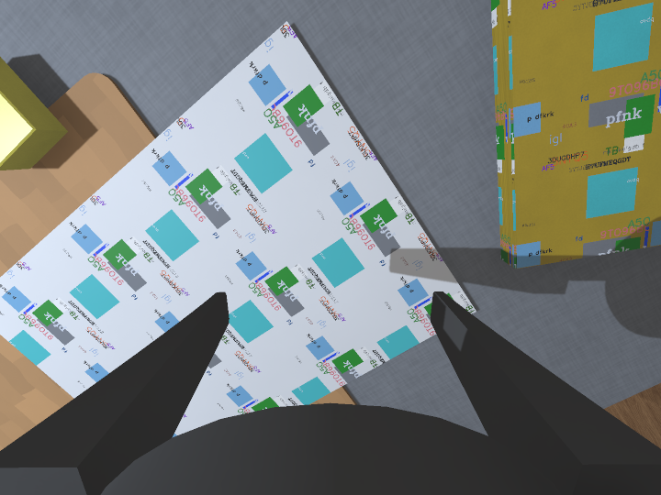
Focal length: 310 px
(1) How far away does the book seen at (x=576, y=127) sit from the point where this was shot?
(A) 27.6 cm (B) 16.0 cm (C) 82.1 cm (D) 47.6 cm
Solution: (B) 16.0 cm
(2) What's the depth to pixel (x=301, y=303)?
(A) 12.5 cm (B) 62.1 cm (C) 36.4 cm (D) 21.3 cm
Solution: (D) 21.3 cm
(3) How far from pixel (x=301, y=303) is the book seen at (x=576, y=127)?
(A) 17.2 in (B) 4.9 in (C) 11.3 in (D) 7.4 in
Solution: (D) 7.4 in
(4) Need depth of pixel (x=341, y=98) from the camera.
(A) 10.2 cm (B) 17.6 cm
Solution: (B) 17.6 cm
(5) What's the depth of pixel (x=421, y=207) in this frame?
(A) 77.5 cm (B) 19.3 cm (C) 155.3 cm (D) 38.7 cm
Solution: (B) 19.3 cm
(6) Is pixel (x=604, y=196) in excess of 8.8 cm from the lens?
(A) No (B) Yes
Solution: (B) Yes
